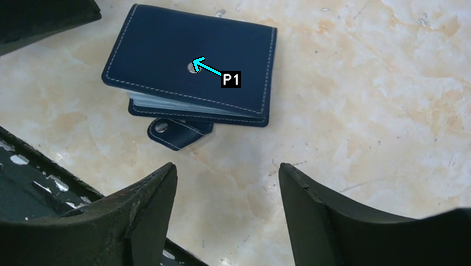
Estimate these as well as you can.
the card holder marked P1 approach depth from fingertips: 0.058 m
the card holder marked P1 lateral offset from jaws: 0.023 m left
